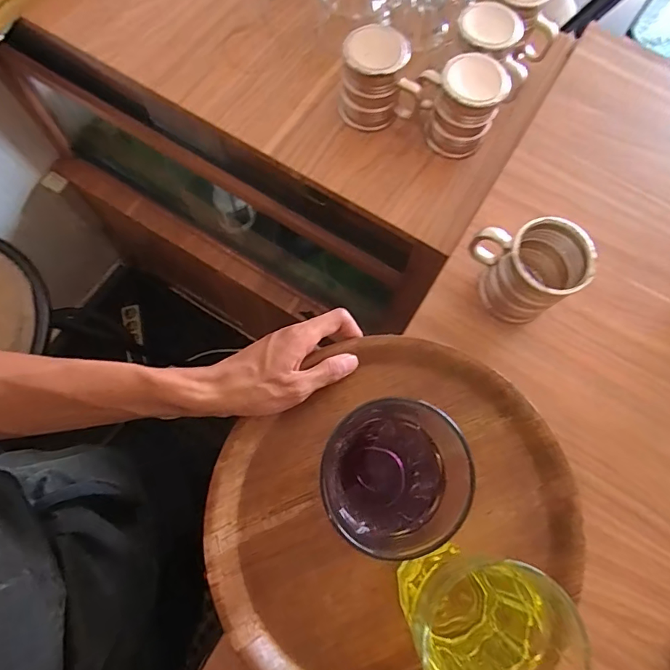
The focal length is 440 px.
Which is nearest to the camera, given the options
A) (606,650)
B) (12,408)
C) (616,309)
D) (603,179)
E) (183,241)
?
(12,408)

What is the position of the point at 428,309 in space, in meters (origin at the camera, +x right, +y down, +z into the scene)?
(0.098, -0.027, 0.464)

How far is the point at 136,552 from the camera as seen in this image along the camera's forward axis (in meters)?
0.47

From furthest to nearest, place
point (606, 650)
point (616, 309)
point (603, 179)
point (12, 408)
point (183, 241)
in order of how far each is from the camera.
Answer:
point (183, 241)
point (603, 179)
point (616, 309)
point (606, 650)
point (12, 408)

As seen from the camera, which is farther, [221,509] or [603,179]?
[603,179]

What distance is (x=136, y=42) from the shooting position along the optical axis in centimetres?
59.4

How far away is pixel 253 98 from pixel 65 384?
0.43m

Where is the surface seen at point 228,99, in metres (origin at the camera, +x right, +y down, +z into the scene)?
(-0.138, -0.304, 0.573)

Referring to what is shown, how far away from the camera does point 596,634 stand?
1.280ft

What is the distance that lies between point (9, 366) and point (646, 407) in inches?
22.17

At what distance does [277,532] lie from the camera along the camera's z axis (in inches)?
14.16

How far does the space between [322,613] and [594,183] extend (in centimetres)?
53.7

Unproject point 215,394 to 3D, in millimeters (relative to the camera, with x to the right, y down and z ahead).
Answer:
(-91, 45, 339)

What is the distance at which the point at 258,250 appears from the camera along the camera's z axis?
101.8cm

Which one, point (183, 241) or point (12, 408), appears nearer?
point (12, 408)

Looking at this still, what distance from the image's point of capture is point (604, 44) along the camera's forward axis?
57.4 centimetres

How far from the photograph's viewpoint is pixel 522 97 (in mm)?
582

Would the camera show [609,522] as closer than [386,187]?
Yes

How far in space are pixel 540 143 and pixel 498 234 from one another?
0.649 ft

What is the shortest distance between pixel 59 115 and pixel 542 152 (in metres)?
0.98

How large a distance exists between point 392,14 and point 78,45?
1.366ft

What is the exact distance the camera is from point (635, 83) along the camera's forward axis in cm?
55.7

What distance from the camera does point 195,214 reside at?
1033 mm
